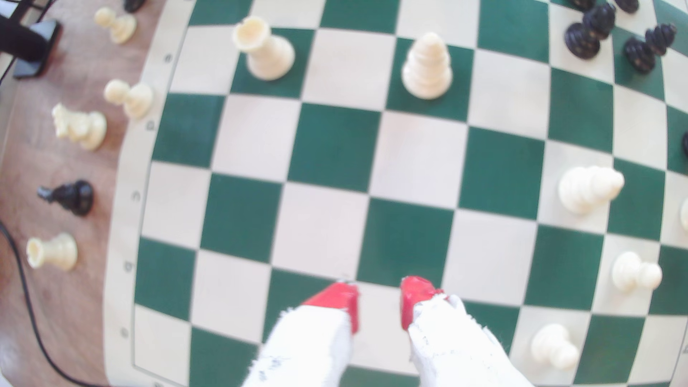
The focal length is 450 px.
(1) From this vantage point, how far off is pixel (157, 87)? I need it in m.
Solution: 0.203 m
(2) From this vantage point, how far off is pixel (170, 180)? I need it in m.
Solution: 0.199 m
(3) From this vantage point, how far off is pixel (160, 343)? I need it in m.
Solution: 0.194 m
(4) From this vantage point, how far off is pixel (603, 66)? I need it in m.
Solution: 0.180 m
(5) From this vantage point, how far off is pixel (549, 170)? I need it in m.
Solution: 0.180 m
